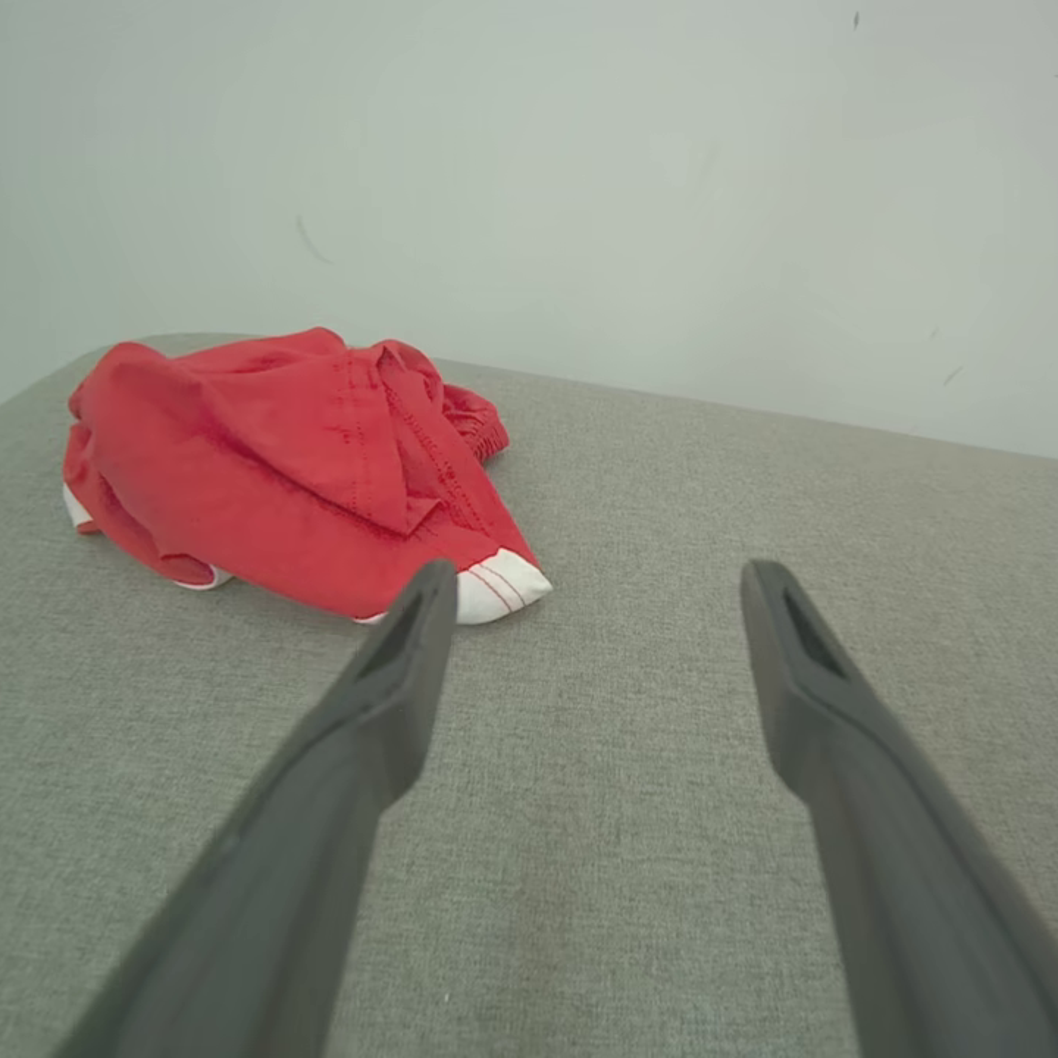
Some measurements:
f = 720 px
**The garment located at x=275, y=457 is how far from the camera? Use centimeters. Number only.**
24.1

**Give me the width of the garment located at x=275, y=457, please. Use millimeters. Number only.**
154

